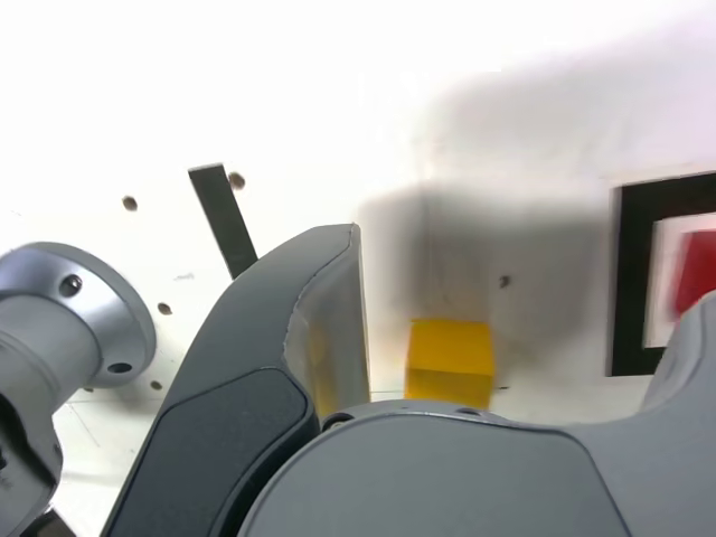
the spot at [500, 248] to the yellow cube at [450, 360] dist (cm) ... 6
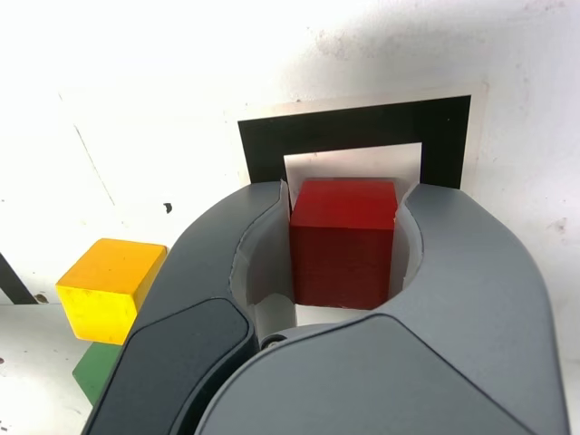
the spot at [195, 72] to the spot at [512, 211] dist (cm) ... 16
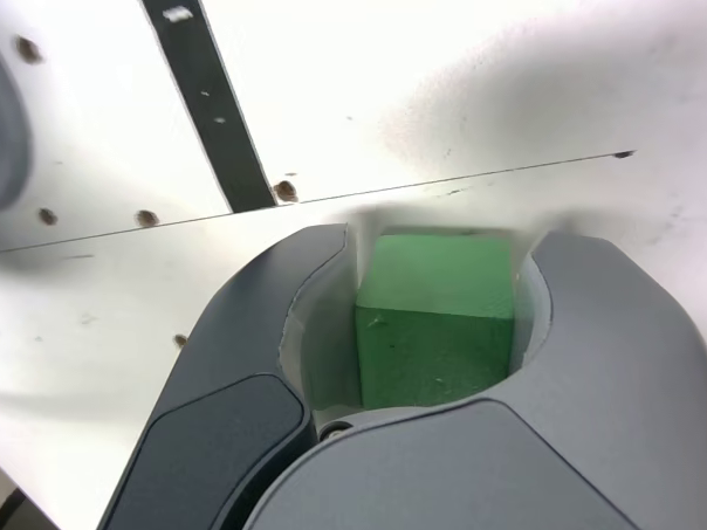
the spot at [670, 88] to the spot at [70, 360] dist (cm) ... 29
